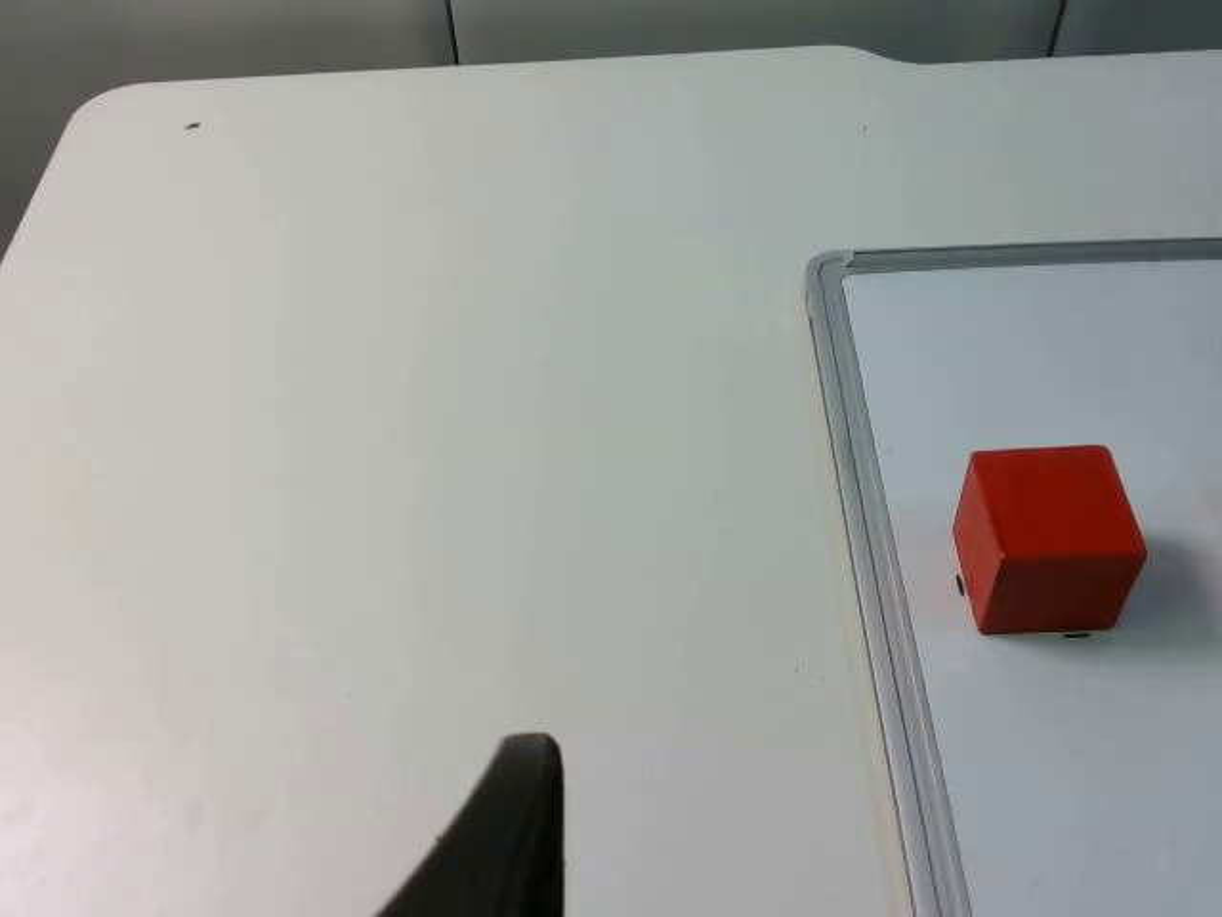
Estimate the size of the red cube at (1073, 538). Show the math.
Actual span: about 6.9 cm
Opposite edges: (958, 545), (1141, 535)
Span in pixels = sqrt((1141 - 958)^2 + (545 - 535)^2) = 183 px
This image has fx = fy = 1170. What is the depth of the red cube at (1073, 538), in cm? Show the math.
Distance = focal length * actual span / span in pixels = 1170 * 6.9 / 183 = 44.1 cm
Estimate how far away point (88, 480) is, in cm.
52.2
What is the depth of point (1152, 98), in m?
0.70
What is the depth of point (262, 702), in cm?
44.3
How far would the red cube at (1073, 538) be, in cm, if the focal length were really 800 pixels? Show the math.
Distance = focal length * actual span / span in pixels = 800 * 6.9 / 183 = 30.2 cm
